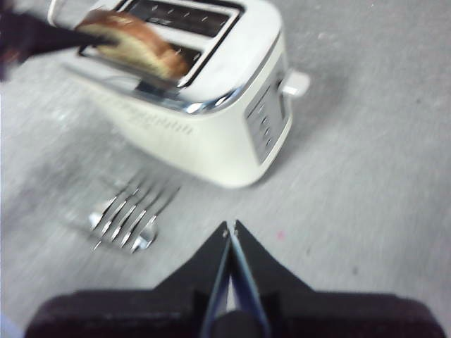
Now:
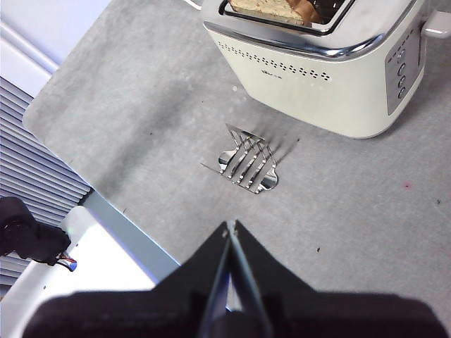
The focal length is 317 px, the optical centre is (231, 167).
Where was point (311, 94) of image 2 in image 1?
[181, 145]
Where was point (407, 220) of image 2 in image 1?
hidden
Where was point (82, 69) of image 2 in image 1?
out of view
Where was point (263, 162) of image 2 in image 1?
[142, 213]
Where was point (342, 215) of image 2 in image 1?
hidden
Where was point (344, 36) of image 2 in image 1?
[202, 89]
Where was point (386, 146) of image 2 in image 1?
[262, 194]
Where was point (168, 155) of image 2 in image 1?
[30, 208]
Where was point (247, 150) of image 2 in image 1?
[125, 200]
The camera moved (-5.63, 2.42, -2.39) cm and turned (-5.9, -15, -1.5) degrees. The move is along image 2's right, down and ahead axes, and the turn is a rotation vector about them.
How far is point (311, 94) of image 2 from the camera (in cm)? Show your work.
Same point in image 1: (181, 145)
Lens distortion: small
Without the rotation = (181, 145) rotated by (5.9, 15, 1.5) degrees = (266, 112)
Disparity in x = 266 − 311 = -45 px
Pixels from centre = 266 − 231 = 35 px
Depth = (focal length × move right − pixels from centre × move ahead) ÷ disparity = (317 × (-5.63) − 35 × (-2.39)) ÷ (-45) = (-1784.71 − (-83.65)) ÷ (-45) = -1701.06 ÷ (-45) = 37.8 cm
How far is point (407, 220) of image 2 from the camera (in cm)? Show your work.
Same point in image 1: hidden, so can't triangulate
Depth ≈ 37.3 cm
